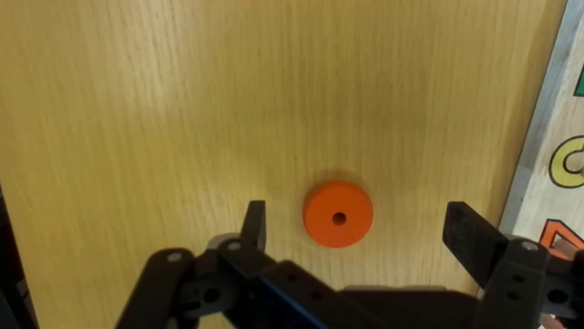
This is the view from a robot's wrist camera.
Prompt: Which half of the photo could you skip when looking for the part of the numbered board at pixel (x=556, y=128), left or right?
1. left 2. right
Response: 1

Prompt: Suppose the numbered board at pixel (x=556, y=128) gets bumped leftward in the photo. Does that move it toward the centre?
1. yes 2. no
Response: 1

